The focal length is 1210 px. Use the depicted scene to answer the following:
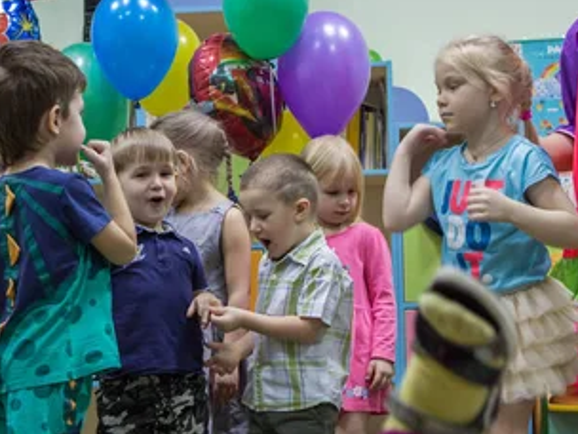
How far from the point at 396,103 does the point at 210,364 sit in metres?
2.28

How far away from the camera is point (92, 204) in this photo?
214 cm

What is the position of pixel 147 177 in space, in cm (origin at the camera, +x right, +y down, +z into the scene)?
(-31, -8, 262)

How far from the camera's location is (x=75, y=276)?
2151 mm

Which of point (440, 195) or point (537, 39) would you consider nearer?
point (440, 195)

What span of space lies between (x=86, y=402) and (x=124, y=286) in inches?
18.1

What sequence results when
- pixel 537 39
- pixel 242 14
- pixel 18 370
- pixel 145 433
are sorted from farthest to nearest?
pixel 537 39 > pixel 242 14 > pixel 145 433 > pixel 18 370

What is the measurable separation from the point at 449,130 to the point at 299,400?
2.23 ft

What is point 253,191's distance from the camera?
274cm

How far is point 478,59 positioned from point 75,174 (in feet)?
3.08

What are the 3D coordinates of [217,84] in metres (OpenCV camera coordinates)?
(-0.21, -0.39, 3.55)

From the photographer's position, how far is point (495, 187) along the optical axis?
257 cm

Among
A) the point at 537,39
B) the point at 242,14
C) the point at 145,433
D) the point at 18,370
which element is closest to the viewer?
the point at 18,370

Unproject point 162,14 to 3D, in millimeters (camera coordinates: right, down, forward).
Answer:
(-361, -577, 3455)

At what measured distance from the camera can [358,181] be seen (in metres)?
3.17

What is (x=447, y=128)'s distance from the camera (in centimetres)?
271

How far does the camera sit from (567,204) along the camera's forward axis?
2.48m

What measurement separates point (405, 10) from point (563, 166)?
2.93 metres

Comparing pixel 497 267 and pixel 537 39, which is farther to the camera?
pixel 537 39

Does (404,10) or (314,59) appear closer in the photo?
(314,59)

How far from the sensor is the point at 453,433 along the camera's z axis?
0.93 metres

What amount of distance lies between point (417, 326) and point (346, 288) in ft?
5.81

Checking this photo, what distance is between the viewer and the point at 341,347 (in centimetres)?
273
